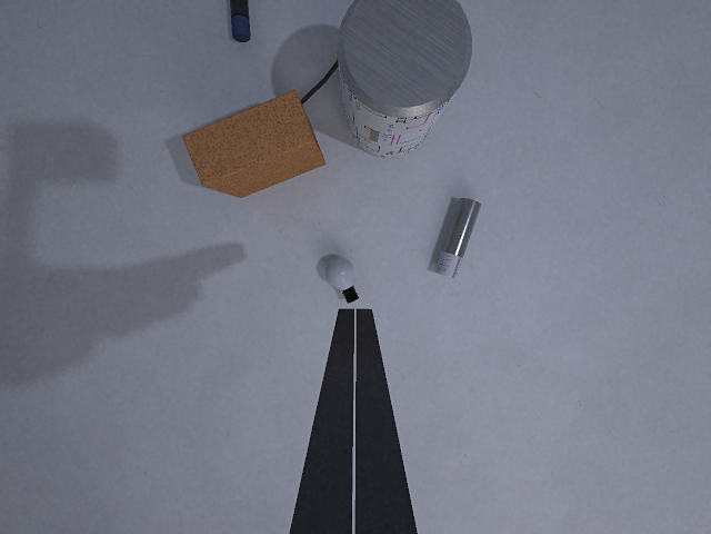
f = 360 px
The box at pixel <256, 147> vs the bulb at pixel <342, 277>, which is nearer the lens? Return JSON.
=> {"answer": "box"}
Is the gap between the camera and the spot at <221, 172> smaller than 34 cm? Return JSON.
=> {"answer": true}
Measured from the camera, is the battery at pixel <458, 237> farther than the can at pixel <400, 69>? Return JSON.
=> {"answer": true}
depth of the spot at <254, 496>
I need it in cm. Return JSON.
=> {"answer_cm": 33.3}
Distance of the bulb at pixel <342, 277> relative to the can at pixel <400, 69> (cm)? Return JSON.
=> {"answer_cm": 15.4}
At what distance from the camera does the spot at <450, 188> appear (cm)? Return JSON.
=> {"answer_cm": 30.6}
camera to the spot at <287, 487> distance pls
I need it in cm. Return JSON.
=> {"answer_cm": 33.2}
